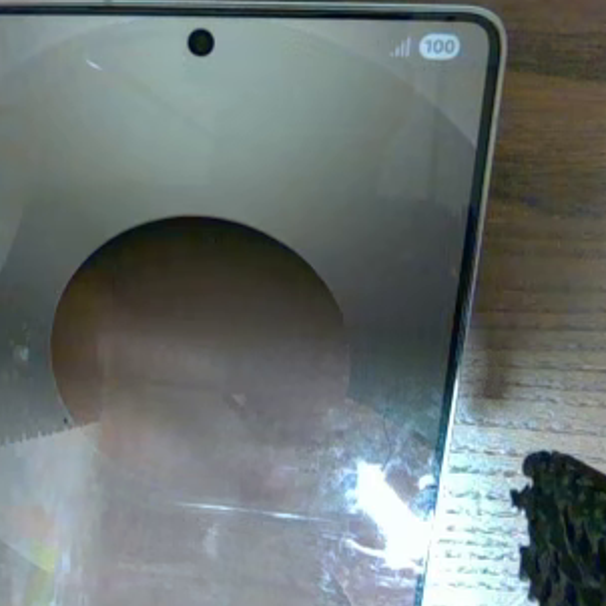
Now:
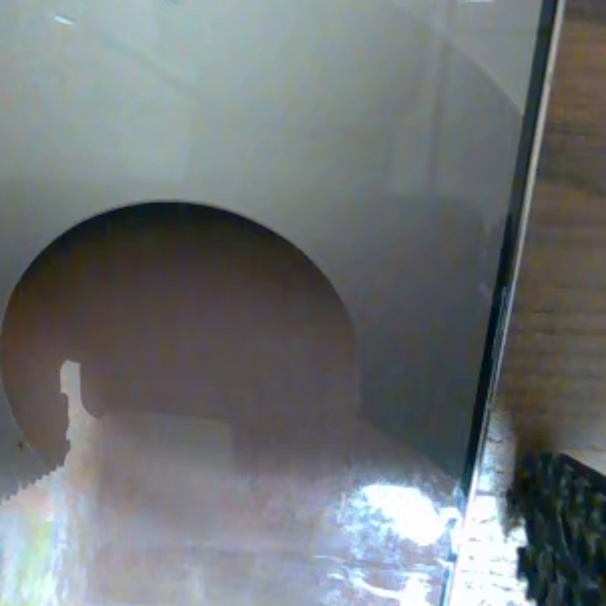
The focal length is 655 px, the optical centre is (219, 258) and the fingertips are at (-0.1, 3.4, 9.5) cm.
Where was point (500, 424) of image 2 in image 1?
[470, 408]
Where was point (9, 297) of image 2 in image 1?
[61, 293]
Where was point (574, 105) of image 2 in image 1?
[522, 139]
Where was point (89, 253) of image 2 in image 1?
[127, 258]
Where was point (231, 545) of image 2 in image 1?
[242, 508]
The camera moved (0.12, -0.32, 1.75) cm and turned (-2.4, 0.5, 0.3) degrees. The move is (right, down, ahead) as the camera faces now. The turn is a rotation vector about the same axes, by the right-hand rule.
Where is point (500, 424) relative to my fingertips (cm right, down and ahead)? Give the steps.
In image 1: (470, 408)
Lens distortion: small
Corrected for the turn = (470, 408) rotated by (2.4, -0.5, -0.3) degrees = (462, 378)
Disparity in y = 378 − 424 = -46 px
Pixels from centre = 378 − 258 = 120 px
Depth = (focal length × move down − pixels from centre × move ahead) ÷ disparity = (655 × (-0.32) − 120 × 1.75) ÷ (-46) = (-209.6 − 210) ÷ (-46) = -419.6 ÷ (-46) = 9.1 cm
Right of the camera = (x − centre x) × depth ÷ focal length = (500 − 219) × 9.1 ÷ 655 = 3.9 cm
Down from the camera = (y − centre y) × depth ÷ focal length = (424 − 258) × 9.1 ÷ 655 = 2.3 cm
Offset = (right, down, depth) − fingertips = (3.9, 2.3, 9.1) − (-0.1, 3.4, 9.5) = (4.0, -1.1, -0.4) cm
Between the fingers? maybe
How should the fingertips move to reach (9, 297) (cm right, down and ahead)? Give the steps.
In image 1: (61, 293)
Lens distortion: small
Corrected for the turn = (61, 293) rotated by (2.4, -0.5, -0.3) degrees = (55, 266)
Disparity in x = 55 − 9 = 46 px
Pixels from centre = 55 − 219 = -164 px
Depth = (focal length × move right − pixels from centre × move ahead) ÷ disparity = (655 × 0.12 − (-164) × 1.75) ÷ 46 = (78.6 − (-287)) ÷ 46 = 365.6 ÷ 46 = 7.9 cm
Right of the camera = (x − centre x) × depth ÷ focal length = (9 − 219) × 7.9 ÷ 655 = -2.5 cm
Down from the camera = (y − centre y) × depth ÷ focal length = (297 − 258) × 7.9 ÷ 655 = 0.5 cm
Offset = (right, down, depth) − fingertips = (-2.5, 0.5, 7.9) − (-0.1, 3.4, 9.5) = (-2.4, -2.9, -1.6) cm
Between the fingers? no
